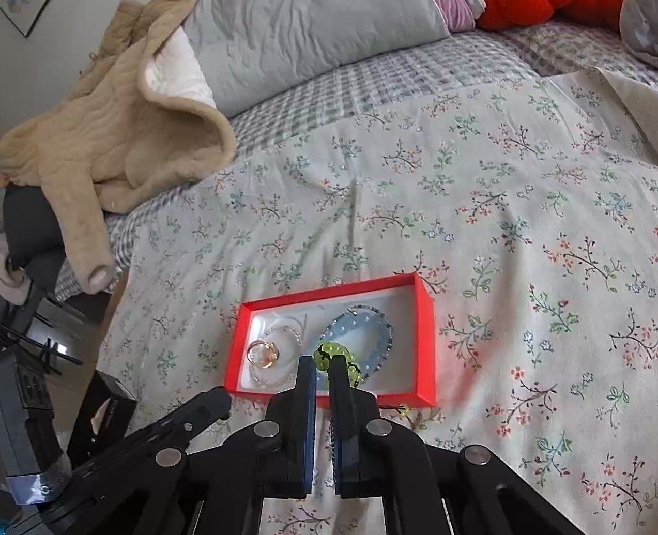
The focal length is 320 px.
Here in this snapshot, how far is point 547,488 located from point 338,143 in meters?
0.485

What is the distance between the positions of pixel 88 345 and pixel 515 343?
2.799m

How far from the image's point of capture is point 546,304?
0.224 metres

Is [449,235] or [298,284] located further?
[298,284]

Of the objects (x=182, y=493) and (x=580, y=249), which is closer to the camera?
(x=182, y=493)

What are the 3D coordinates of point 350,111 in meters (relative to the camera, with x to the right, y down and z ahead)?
(0.036, -0.254, 0.475)

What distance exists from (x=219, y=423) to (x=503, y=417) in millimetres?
286

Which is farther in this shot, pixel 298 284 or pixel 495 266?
pixel 298 284

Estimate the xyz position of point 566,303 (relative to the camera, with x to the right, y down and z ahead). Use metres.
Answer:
(0.202, 0.027, 0.214)

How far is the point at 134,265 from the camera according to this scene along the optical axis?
678 mm

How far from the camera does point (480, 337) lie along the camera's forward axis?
239 mm

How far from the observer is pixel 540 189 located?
0.278 metres

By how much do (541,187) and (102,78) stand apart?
1319 millimetres

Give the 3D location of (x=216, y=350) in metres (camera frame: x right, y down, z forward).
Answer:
(-0.142, 0.103, 0.374)

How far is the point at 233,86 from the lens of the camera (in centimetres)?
67.0

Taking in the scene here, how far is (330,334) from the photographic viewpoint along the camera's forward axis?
263mm

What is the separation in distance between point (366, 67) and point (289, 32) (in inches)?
7.80

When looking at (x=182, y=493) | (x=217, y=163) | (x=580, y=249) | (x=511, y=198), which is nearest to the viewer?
(x=182, y=493)

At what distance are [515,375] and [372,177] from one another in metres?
0.320

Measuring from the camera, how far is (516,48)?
458 millimetres

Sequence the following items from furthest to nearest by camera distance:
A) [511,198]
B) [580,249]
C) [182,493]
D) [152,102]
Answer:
[152,102]
[511,198]
[580,249]
[182,493]

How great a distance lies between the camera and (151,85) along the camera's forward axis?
0.633 meters

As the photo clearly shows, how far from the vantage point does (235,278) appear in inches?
16.88
